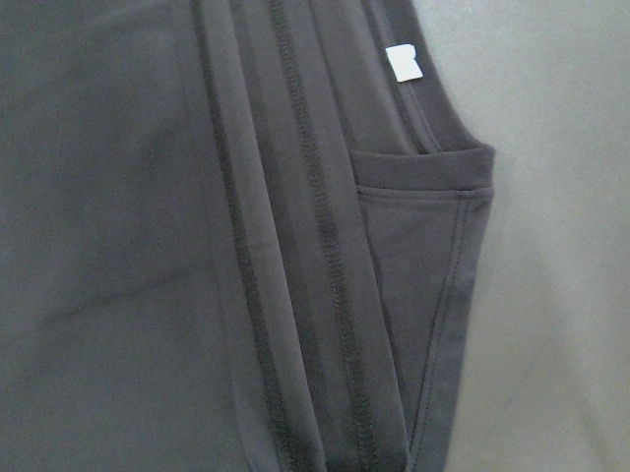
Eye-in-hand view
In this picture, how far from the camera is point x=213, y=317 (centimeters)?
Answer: 21.9 cm
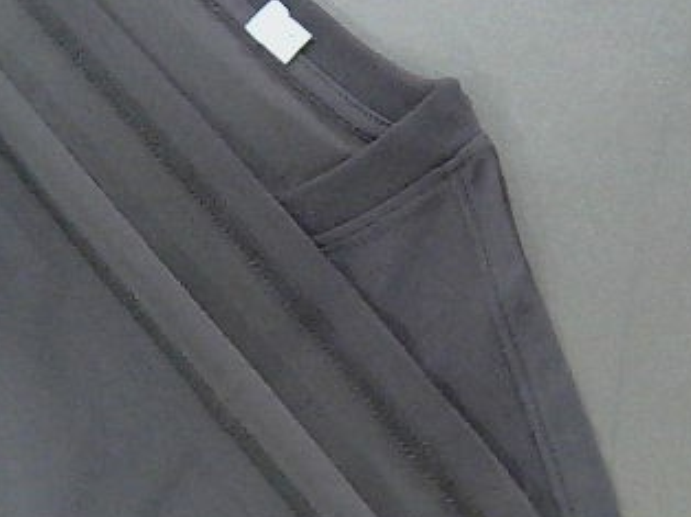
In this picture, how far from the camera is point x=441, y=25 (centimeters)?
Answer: 30.6 cm
